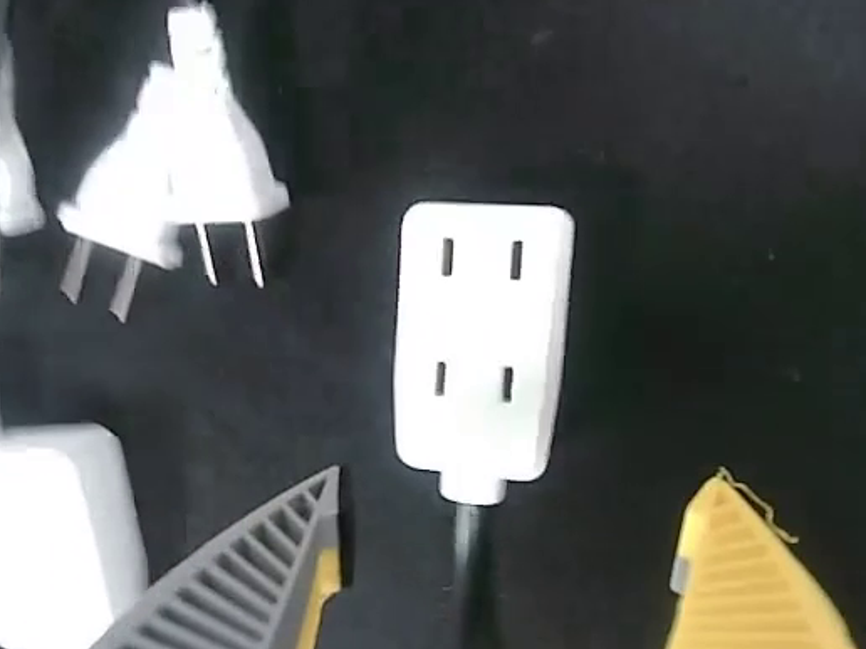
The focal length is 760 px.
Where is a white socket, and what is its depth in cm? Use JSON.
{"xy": [485, 339], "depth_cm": 13.6}
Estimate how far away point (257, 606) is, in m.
0.096
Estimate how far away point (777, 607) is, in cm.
9.5
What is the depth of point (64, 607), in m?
0.164
